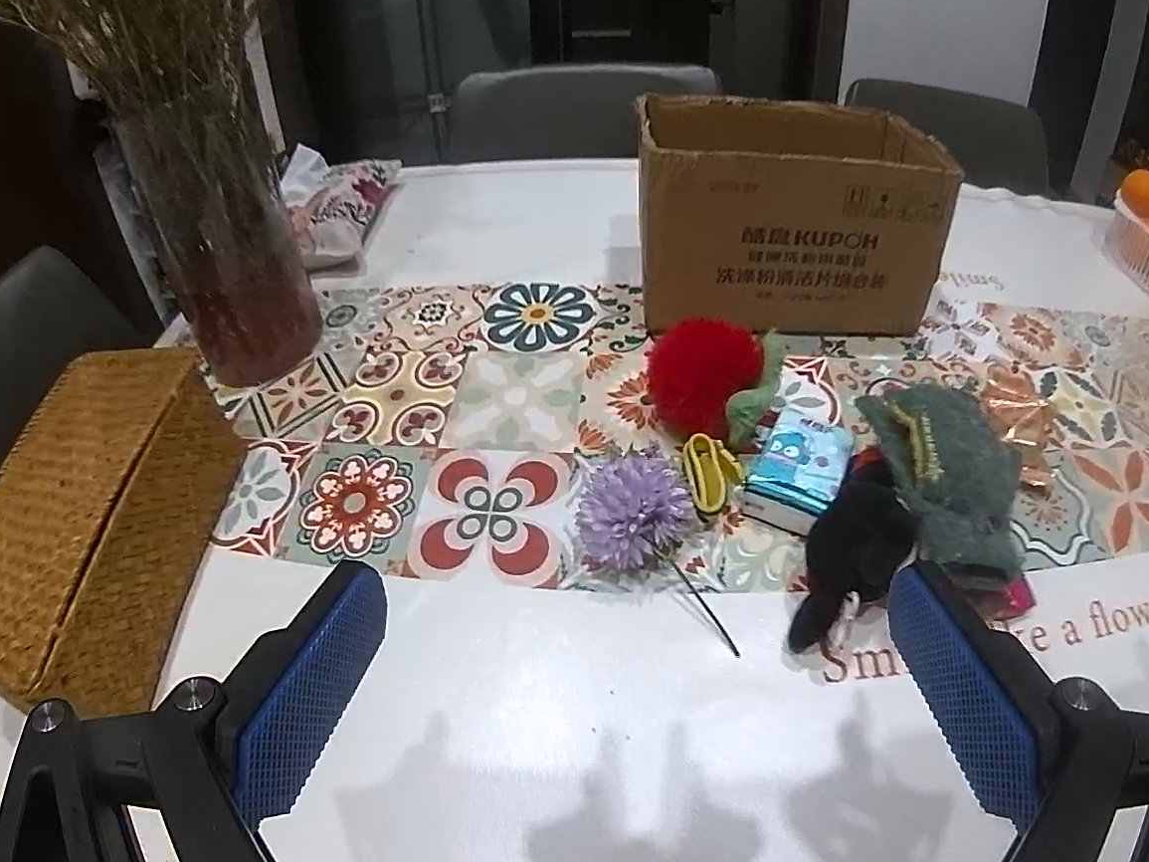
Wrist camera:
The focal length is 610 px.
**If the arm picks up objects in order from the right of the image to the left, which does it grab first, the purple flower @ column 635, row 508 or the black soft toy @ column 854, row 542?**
the black soft toy

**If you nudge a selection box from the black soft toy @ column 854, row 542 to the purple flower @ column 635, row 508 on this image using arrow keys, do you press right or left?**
left

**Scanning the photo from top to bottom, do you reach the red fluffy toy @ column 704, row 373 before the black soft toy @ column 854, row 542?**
yes

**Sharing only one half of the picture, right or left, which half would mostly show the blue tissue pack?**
right

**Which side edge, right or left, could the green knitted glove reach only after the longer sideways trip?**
left

